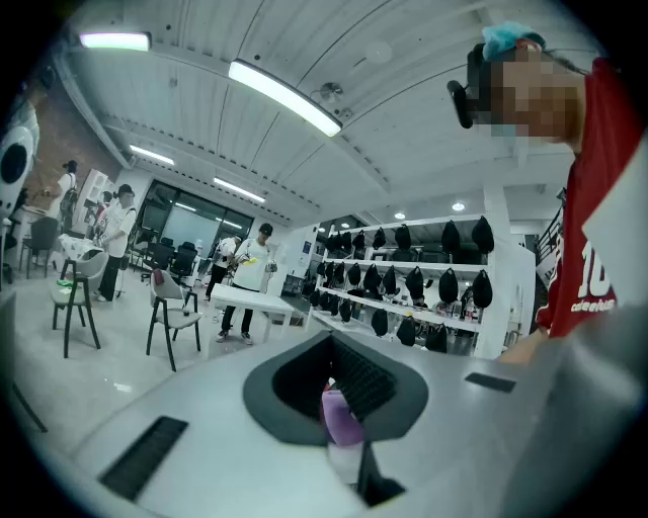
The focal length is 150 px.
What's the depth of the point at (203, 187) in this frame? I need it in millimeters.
~3524 mm.
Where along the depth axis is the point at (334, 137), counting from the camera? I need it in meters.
~1.589 m.
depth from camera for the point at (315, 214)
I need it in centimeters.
~390.6 cm.
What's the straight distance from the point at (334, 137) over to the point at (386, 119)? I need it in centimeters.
~63.9 cm.
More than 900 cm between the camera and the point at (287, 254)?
No.
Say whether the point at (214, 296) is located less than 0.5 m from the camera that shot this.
No.
